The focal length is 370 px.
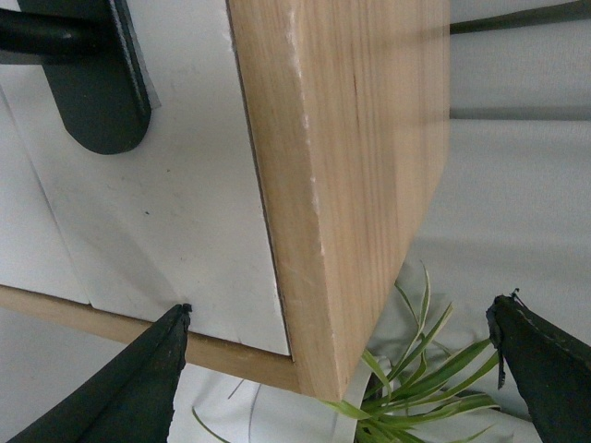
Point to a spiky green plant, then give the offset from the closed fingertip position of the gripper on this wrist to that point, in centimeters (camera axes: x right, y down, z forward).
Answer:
[416,369], offset (14.1, 15.5, 35.2)

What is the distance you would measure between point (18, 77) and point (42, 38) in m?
0.040

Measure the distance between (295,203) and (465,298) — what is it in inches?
15.39

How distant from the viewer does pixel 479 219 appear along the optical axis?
0.365 metres

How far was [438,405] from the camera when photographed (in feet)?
1.471

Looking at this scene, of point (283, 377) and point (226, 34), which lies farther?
point (283, 377)

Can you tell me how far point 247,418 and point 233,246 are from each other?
0.412m

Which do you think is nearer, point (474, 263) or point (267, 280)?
point (267, 280)

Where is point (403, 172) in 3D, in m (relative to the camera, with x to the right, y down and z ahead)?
(0.040, -0.020, 0.136)

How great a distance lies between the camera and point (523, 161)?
32.2cm

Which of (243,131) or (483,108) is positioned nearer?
(243,131)

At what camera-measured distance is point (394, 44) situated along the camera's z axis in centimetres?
11.7

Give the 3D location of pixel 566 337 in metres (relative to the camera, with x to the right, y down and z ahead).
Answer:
(0.059, 0.024, 0.080)

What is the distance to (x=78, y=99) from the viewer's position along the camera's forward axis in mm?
80

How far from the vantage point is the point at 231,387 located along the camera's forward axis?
397mm

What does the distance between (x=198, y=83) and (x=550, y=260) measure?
0.387 metres

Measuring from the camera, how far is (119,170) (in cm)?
8.8

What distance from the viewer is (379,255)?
0.109m
